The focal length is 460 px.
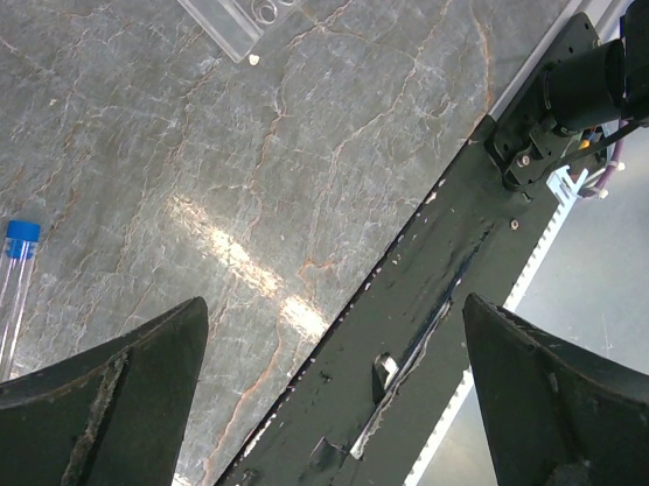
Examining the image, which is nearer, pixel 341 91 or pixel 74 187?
pixel 74 187

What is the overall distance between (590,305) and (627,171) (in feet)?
0.517

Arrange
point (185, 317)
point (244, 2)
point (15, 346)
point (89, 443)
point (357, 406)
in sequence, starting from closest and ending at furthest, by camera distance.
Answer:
point (89, 443) < point (185, 317) < point (15, 346) < point (244, 2) < point (357, 406)

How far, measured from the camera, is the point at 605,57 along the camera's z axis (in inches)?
13.52

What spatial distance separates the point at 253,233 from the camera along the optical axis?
0.276 metres

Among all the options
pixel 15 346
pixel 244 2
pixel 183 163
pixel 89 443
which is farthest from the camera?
pixel 244 2

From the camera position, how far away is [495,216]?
0.371 m

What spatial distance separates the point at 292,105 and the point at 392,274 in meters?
0.132

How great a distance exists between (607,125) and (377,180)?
291 millimetres

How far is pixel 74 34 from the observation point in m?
0.235

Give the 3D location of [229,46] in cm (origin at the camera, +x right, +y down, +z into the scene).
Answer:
(-5.6, -11.7, 27.4)

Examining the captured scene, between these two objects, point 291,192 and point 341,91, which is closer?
point 291,192

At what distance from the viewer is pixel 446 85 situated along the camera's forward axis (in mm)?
356

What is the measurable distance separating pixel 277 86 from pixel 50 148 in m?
0.131

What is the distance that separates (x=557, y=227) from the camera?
1.344 ft

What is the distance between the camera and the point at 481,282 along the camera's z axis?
35.9cm

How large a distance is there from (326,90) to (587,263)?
0.307m

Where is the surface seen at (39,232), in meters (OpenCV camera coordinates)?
(-0.134, -0.005, 0.218)

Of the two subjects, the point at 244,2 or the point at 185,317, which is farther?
the point at 244,2

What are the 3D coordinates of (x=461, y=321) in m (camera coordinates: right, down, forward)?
(0.106, 0.060, 0.348)

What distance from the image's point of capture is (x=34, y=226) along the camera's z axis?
216mm

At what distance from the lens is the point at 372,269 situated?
0.317 meters

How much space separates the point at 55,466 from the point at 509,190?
0.373m
